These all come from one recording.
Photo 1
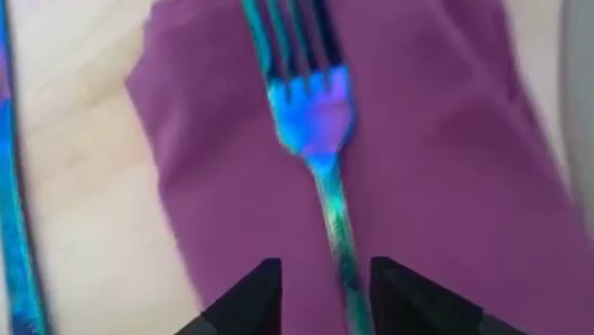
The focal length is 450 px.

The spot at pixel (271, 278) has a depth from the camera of 89 mm.
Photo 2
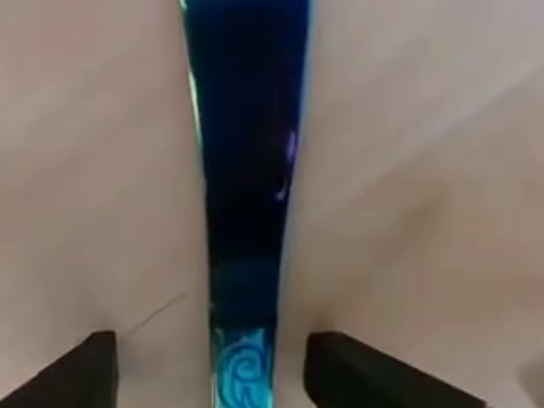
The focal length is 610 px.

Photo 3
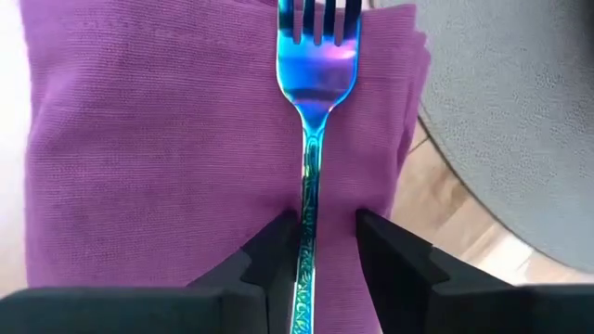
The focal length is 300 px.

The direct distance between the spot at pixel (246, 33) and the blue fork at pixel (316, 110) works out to 33 mm.
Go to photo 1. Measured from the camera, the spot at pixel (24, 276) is 164 mm away.
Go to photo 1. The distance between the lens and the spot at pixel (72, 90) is 168 mm.
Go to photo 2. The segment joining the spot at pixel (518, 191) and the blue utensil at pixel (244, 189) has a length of 39 mm.
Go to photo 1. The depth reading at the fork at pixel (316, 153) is 139 mm.
